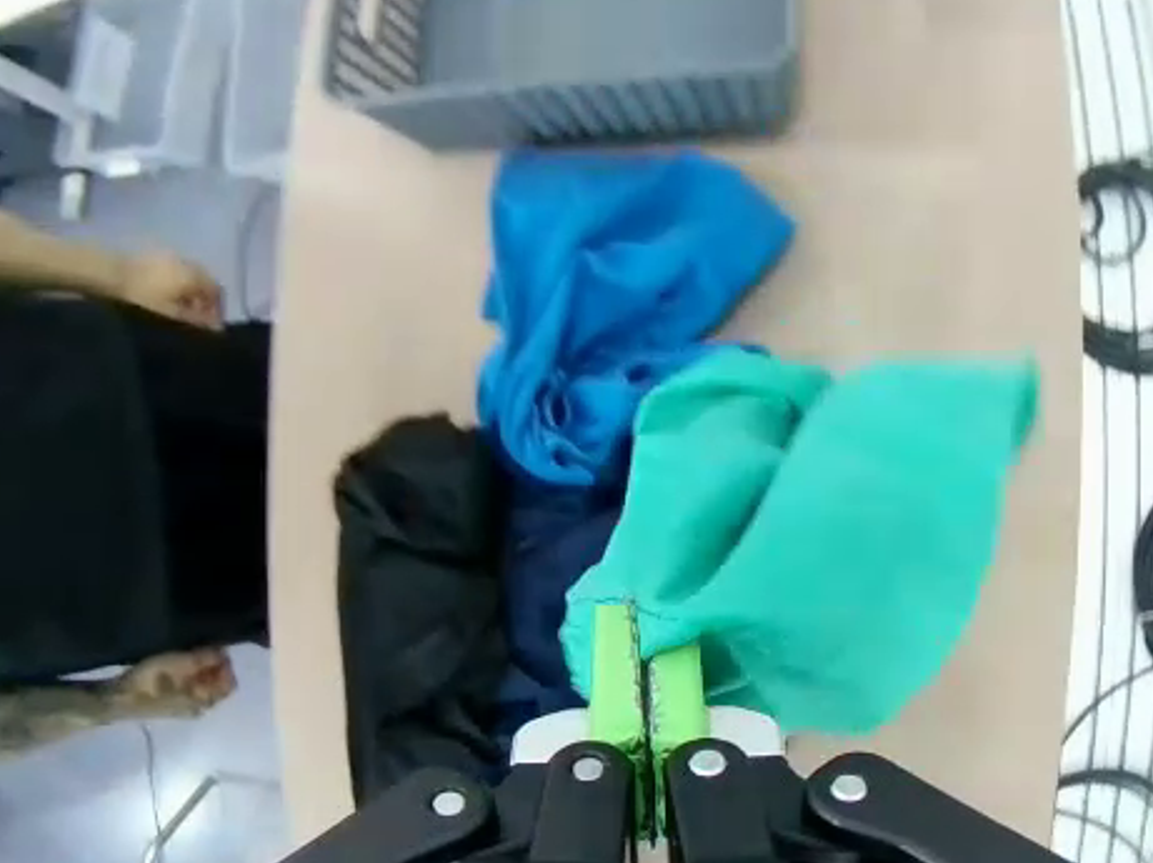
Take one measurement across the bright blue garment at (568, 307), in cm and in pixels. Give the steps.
Real span ≈ 21.5 cm
Opposite edges: (483, 422), (683, 153)
Span in pixels = √((683 − 483)² + (422 − 153)²) = 335 px
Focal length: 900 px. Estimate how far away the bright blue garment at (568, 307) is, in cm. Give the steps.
Depth = focal length × real span / span in pixels = 900 × 21.5 / 335 = 57.8 cm
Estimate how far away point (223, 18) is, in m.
1.712
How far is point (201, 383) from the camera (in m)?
0.742
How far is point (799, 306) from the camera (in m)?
0.596
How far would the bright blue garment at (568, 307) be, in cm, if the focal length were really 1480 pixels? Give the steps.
Depth = focal length × real span / span in pixels = 1480 × 21.5 / 335 = 95.0 cm
